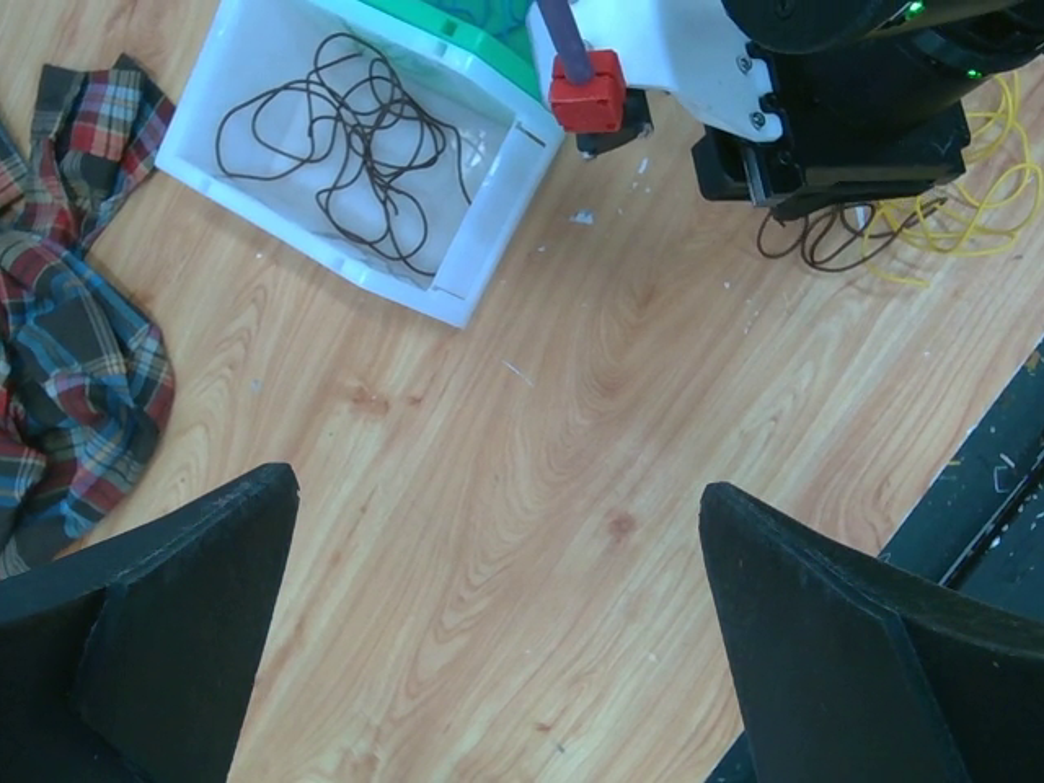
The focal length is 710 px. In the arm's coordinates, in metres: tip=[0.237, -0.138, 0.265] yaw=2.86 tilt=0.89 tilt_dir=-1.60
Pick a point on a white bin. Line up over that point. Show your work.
White bin: at (268, 33)
Spot straight below the gripper: (633, 424)
Error right in the picture ~ -0.189 m
Error up in the picture ~ 0.206 m
Picture right, in the arm's axes = (cos(yaw), sin(yaw)) = (cos(2.86), sin(2.86)) = (-0.961, 0.278)
Picture up, in the arm's axes = (-sin(yaw), cos(yaw)) = (-0.278, -0.961)
Move = error right * picture right + error up * picture up = -0.189 * (-0.961, 0.278) + 0.206 * (-0.278, -0.961) = (0.124, -0.251) m
Goal = tip + move = (0.237, -0.138) + (0.124, -0.251) = (0.361, -0.389) m
Distance to move = sqrt(0.124**2 + (-0.251)**2) = 0.280 m
Lined up before the move (within 0.02 m)? 0.280 >= 0.02, so no
